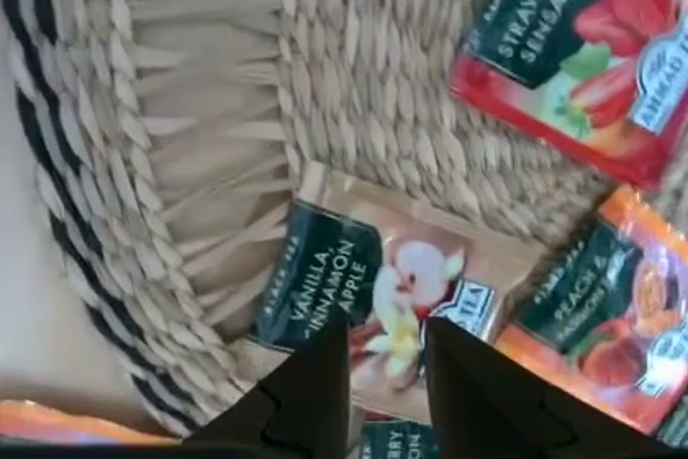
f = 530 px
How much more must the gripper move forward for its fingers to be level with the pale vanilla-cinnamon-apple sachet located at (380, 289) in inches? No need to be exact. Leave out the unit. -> 2
